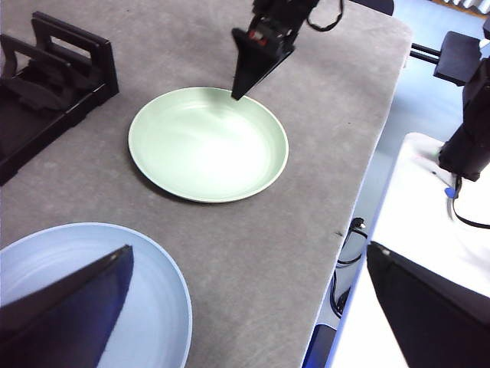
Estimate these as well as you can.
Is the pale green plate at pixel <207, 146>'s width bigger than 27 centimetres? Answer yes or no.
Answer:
no
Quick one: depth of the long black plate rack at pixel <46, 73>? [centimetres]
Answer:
around 46 centimetres
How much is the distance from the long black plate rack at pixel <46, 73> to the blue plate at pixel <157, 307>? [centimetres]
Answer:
around 35 centimetres
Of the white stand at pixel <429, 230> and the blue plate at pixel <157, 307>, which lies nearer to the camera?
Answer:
the blue plate
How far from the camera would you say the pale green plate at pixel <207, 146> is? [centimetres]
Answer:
around 46 centimetres
